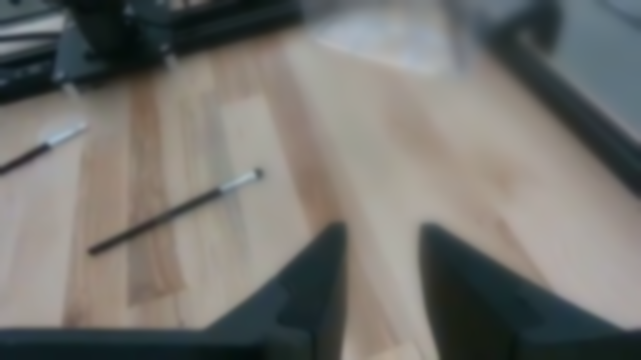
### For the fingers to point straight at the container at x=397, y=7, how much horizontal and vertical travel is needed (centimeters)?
4.0 centimeters right; 4.8 centimeters up

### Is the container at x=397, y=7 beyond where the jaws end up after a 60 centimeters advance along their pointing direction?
no

